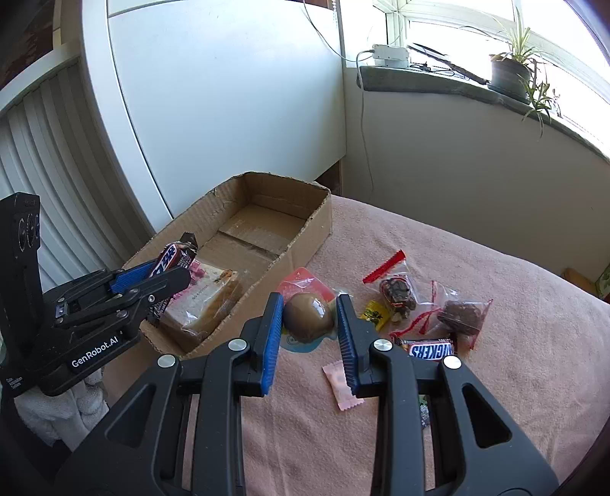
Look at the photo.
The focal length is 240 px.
What depth would a depth sensor at the camera report for pixel column 268, row 405?
roughly 170mm
I need to know if pixel column 315, row 110 is closer than 200mm to the camera.
no
How far from the camera would you say pixel column 345, row 412 is?
roughly 160mm
Which one is more distant from the lens: pixel column 173, row 274 or pixel column 180, row 88?
pixel column 180, row 88
What's the depth to pixel column 349, row 275?
roughly 269mm
How far away does pixel column 261, row 201 sit from the point where this was shot?
roughly 377mm
